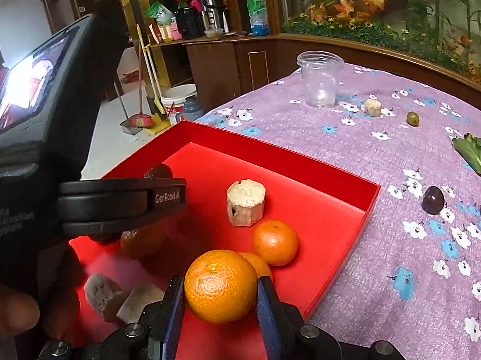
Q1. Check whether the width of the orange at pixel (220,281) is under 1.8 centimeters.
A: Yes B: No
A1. B

